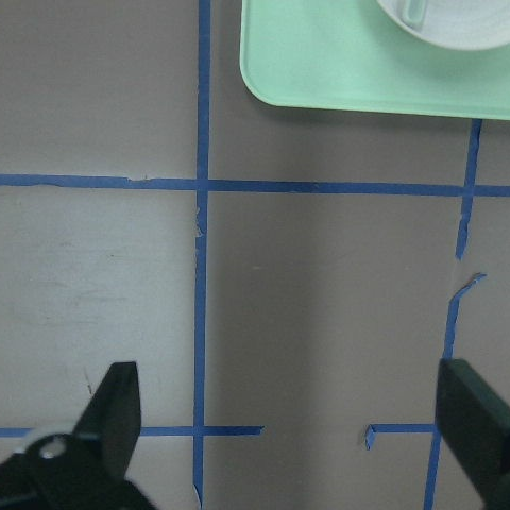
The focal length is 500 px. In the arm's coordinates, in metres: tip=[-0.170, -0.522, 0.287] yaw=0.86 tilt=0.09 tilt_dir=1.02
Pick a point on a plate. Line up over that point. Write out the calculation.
Plate: at (456, 23)
Where the gripper would land: (243, 236)
Error right in the picture ≈ 0.177 m
Error up in the picture ≈ 0.173 m
Picture right, in the arm's axes = (cos(yaw), sin(yaw)) = (cos(0.86), sin(0.86)) = (0.652, 0.758)
Picture up, in the arm's axes = (-sin(yaw), cos(yaw)) = (-0.758, 0.652)
Move = error right * picture right + error up * picture up = 0.177 * (0.652, 0.758) + 0.173 * (-0.758, 0.652) = (-0.016, 0.247) m
New position = tip + move = (-0.170, -0.522) + (-0.016, 0.247) = (-0.186, -0.275) m
Length of the move = sqrt((-0.016)^2 + 0.247^2) = 0.248 m
Lined up to begin with (within 0.02 m)? 0.248 >= 0.02, so no
